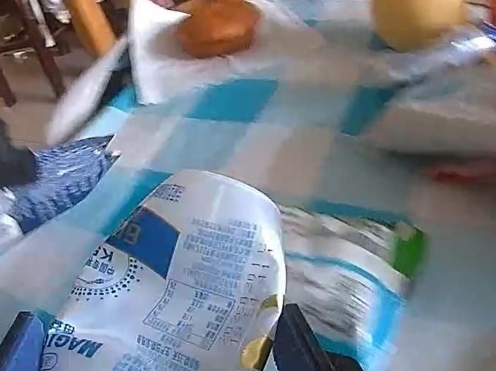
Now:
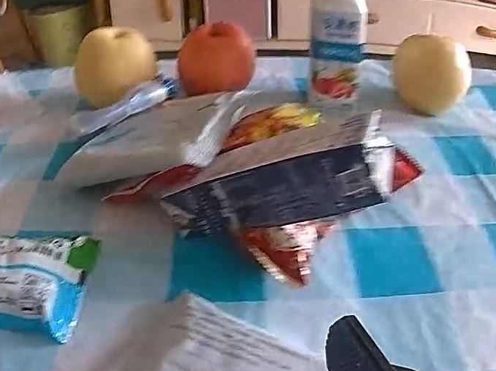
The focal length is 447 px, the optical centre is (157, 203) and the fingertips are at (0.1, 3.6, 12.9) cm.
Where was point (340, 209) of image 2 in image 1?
out of view
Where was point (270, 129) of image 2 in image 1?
out of view
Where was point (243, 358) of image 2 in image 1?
out of view
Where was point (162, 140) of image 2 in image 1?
out of view
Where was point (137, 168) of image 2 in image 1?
[489, 141]
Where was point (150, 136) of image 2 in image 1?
out of view
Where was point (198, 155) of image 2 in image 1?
out of view
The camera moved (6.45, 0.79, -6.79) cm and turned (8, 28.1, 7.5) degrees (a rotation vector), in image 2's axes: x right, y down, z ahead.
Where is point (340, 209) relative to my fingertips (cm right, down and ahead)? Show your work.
Match in image 1: out of view, so can't triangulate
Depth ≈ 21.0 cm
Right of the camera ≈ 9.1 cm
Down from the camera ≈ 0.3 cm
Offset = (right, down, depth) - fingertips = (9.1, 0.3, 21.0) - (0.1, 3.6, 12.9) = (9.0, -3.3, 8.1) cm
Would the fingertips close on that exact spot? no
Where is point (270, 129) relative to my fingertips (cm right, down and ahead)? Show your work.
Match in image 1: out of view, so can't triangulate
Depth ≈ 28.5 cm
Right of the camera ≈ 7.4 cm
Down from the camera ≈ -4.9 cm
Offset = (right, down, depth) - fingertips = (7.4, -4.9, 28.5) - (0.1, 3.6, 12.9) = (7.3, -8.5, 15.6) cm
Would the fingertips close on that exact spot? no
